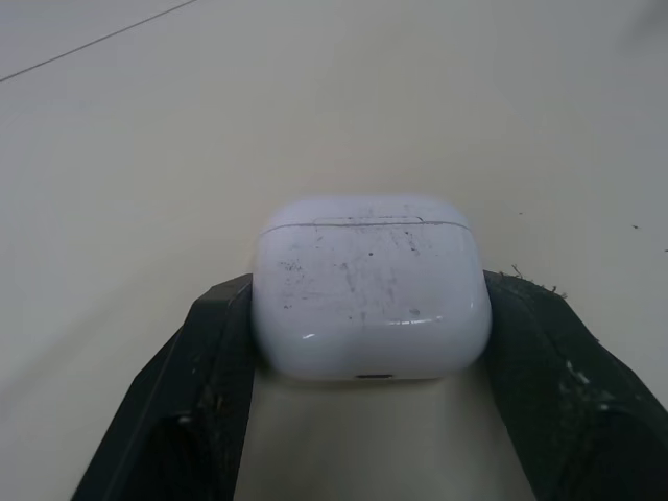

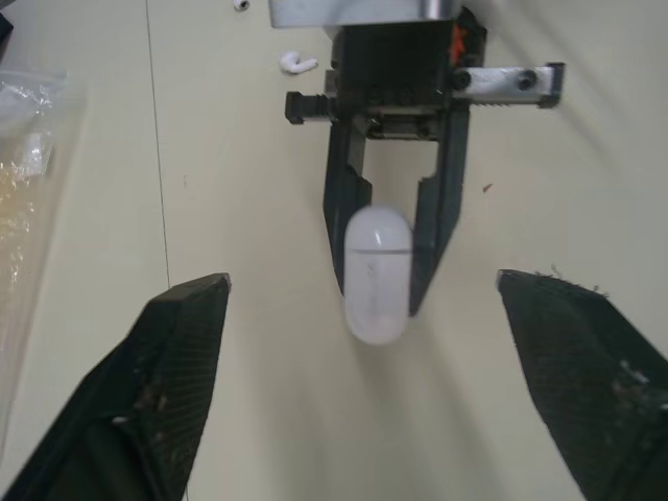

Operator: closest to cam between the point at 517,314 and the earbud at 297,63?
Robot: point at 517,314
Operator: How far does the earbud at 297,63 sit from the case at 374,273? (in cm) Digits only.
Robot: 26.0
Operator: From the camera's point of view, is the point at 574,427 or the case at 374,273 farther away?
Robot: case at 374,273
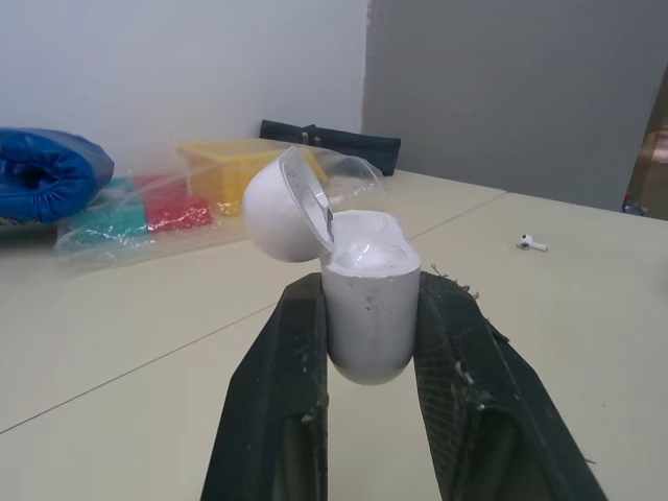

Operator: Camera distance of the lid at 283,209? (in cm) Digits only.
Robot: 7.8
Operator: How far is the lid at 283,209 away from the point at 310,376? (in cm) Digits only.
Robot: 3.2
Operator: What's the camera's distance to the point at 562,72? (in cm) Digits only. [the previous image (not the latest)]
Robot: 12.9
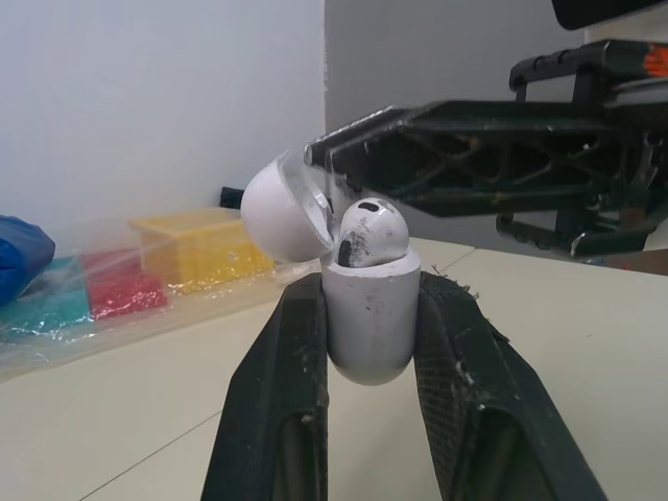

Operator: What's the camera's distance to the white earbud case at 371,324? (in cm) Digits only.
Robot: 7.6
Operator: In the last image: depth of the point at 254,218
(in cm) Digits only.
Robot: 7.7
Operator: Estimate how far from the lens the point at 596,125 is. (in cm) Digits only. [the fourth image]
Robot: 9.6
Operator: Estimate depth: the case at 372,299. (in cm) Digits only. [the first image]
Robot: 8.0
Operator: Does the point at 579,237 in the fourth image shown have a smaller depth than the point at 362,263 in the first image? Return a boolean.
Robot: false
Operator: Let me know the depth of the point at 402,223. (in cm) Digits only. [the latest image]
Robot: 7.8
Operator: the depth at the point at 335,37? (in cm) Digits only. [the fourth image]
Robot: 86.2
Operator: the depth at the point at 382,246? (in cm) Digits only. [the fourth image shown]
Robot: 7.5
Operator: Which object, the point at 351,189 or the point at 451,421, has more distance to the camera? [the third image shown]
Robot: point at 351,189
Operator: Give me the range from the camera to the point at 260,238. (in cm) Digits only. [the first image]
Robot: 9.1
